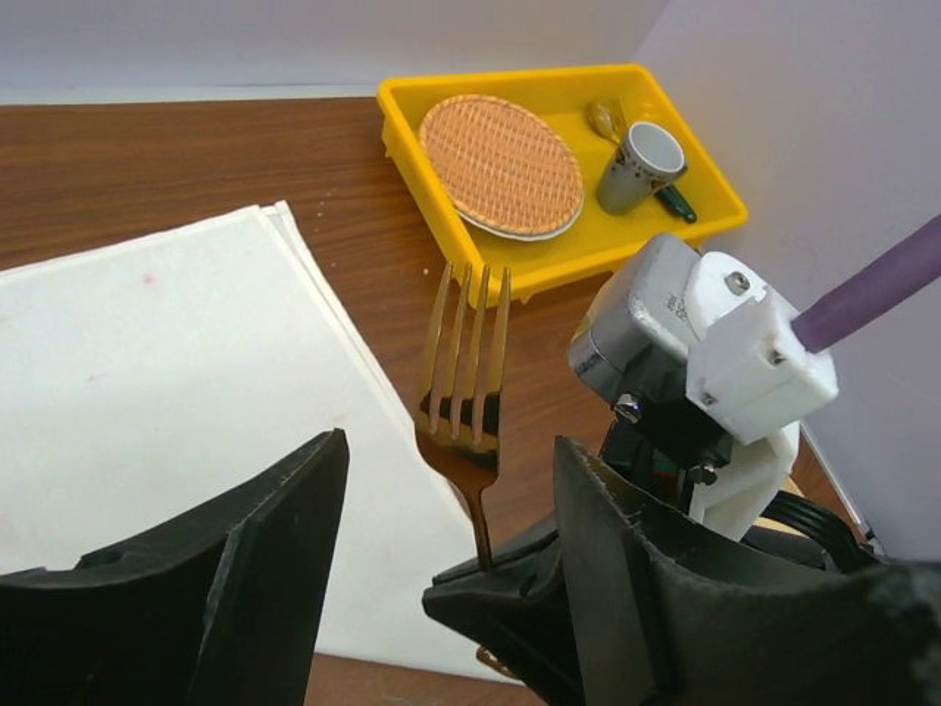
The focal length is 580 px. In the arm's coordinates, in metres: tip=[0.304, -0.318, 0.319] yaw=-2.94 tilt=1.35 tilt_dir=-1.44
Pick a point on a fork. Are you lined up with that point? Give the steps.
Fork: at (456, 427)
Spot straight below the gripper: (327, 587)
Gap right in the image: about 0.004 m
Gap up in the image: about 0.009 m
Image right, in the arm's axes = (cos(yaw), sin(yaw)) = (cos(-2.94), sin(-2.94)) = (-0.980, -0.200)
Image up, in the arm's axes = (-sin(yaw), cos(yaw)) = (0.200, -0.980)
Move = gap right * image right + gap up * image up = 0.004 * (-0.980, -0.200) + 0.009 * (0.200, -0.980) = (-0.002, -0.010) m
Goal = tip + move = (0.304, -0.318) + (-0.002, -0.010) = (0.302, -0.328) m
Length of the move = sqrt((-0.002)^2 + (-0.010)^2) = 0.010 m
Lined up (within 0.02 m)? 0.010 < 0.02, so yes
